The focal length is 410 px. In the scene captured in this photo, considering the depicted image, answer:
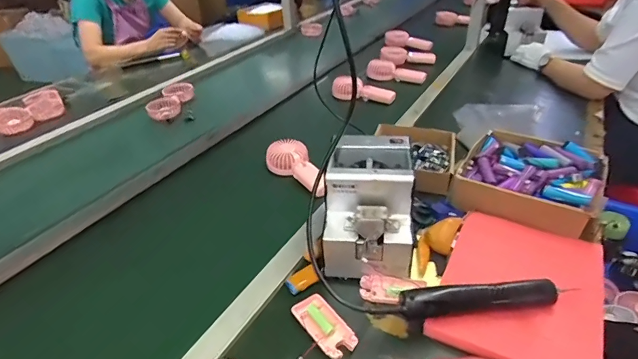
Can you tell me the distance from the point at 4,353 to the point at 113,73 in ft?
3.26

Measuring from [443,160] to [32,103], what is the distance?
3.447ft

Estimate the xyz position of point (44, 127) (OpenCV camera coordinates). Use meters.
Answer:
(-0.686, -0.130, 1.030)

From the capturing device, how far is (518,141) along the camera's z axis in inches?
30.46

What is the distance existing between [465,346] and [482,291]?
0.07 meters

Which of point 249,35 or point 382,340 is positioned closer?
point 382,340

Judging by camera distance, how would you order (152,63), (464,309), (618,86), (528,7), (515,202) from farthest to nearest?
(152,63) → (528,7) → (618,86) → (515,202) → (464,309)

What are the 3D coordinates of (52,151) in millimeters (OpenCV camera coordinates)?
(-623, -66, 964)

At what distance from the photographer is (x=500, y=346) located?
48.1 centimetres

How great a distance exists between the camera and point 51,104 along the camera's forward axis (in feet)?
3.59

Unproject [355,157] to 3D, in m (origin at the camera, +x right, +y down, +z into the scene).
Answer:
(0.057, -0.034, 0.635)

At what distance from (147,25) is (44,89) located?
526 millimetres

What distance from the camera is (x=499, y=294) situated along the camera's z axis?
50.3 centimetres

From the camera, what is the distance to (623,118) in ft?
3.13

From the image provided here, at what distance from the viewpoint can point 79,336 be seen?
0.71 metres

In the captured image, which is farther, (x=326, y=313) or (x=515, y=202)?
(x=515, y=202)

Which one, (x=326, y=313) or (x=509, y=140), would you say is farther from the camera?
(x=509, y=140)

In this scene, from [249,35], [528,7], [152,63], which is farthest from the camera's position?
[249,35]

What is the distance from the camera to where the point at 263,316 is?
53.5 cm

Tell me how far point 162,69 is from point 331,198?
1015 mm

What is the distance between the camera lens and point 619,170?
3.632 ft

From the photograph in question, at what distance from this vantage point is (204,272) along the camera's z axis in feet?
2.47

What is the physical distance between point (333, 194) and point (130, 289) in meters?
0.44
